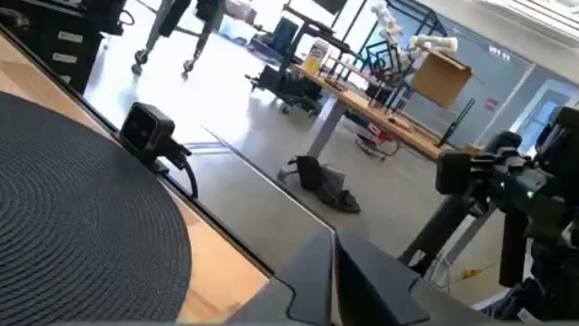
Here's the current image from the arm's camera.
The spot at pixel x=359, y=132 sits 3937 millimetres from the camera.
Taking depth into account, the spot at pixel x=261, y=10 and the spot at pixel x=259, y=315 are 3801 millimetres apart.
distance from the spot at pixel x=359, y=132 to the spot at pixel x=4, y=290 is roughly 3835 millimetres
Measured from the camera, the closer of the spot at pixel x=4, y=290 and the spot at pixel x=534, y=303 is the spot at pixel x=4, y=290.
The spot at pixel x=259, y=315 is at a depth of 60 millimetres.
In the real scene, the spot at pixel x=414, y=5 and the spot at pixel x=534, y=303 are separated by 3818 millimetres, point to point.
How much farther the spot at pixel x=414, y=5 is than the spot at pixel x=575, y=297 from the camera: 3354 millimetres.
